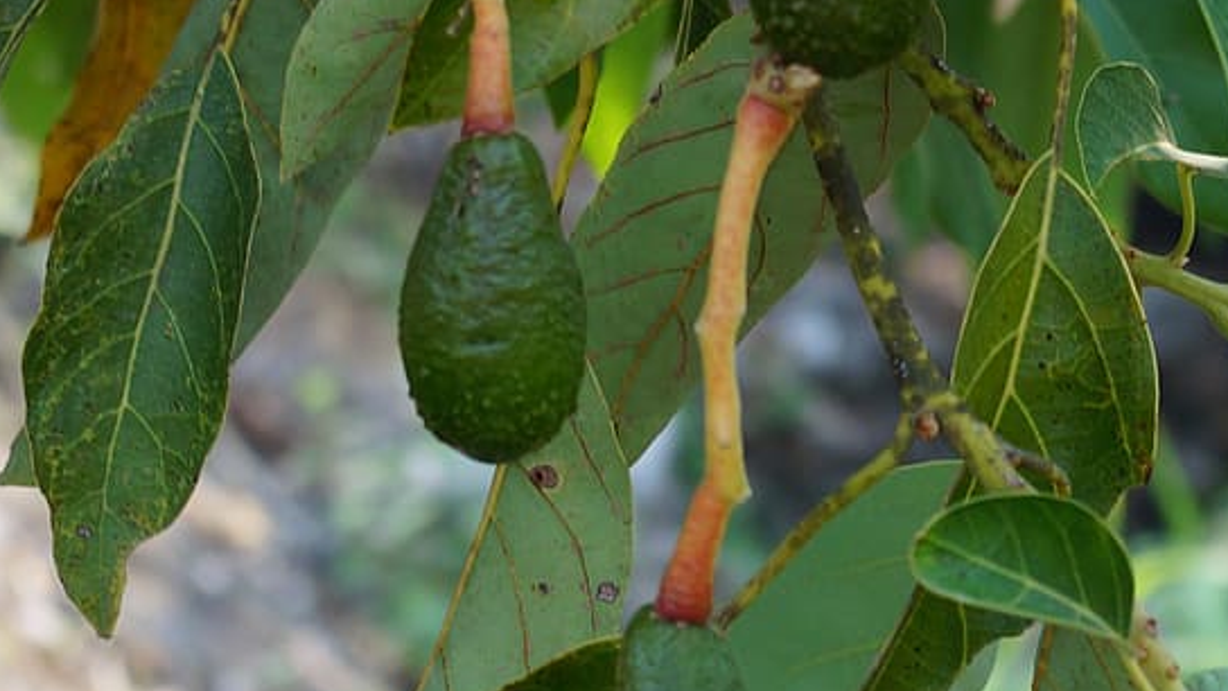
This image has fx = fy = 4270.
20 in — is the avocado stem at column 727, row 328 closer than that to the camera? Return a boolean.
False
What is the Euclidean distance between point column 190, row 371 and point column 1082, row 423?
Roughly 7.5 in in a straight line.
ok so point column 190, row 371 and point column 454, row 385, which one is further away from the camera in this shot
Point column 190, row 371, I'd say.
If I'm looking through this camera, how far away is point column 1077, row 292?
34.5 in.
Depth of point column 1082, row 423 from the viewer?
Somewhere near 35.0 in.
